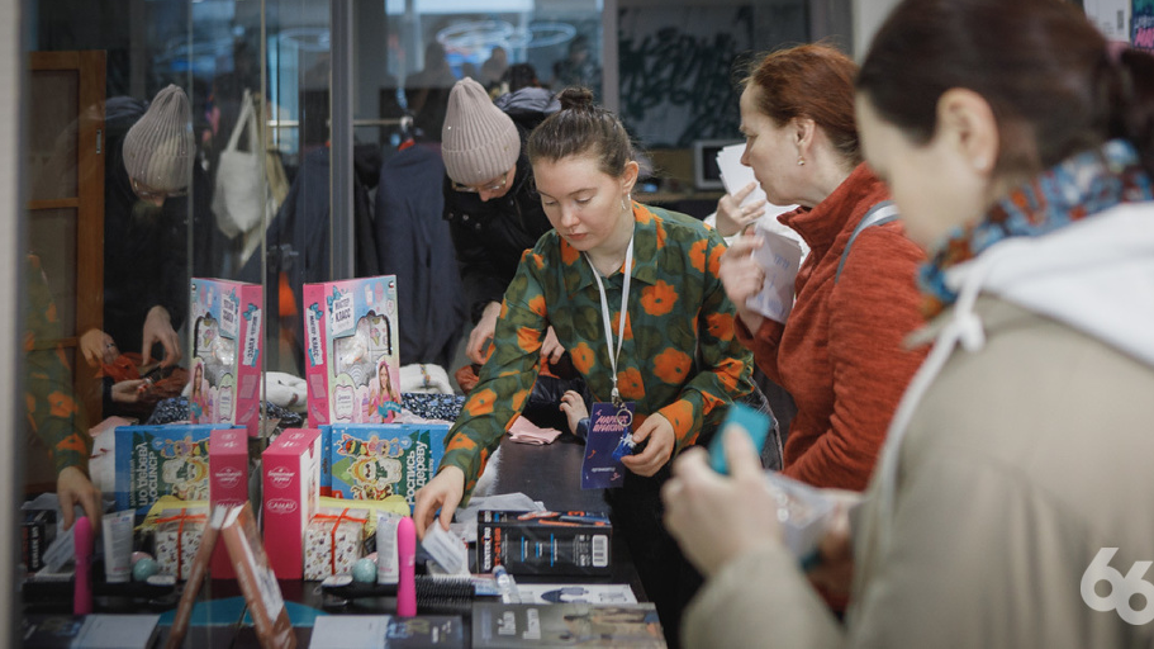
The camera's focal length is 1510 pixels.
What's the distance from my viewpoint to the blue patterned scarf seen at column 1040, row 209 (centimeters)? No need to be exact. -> 115 cm or so.
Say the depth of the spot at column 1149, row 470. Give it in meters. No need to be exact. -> I'd say 1.08 m.
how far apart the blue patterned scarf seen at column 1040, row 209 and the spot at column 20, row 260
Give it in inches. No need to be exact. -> Estimated: 32 in.
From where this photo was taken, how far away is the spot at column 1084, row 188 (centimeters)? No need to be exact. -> Somewhere near 115 cm.
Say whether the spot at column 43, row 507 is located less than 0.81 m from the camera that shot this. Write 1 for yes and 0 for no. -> 0
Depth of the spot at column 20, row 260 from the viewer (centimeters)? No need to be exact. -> The camera is 123 cm from the spot at column 20, row 260.
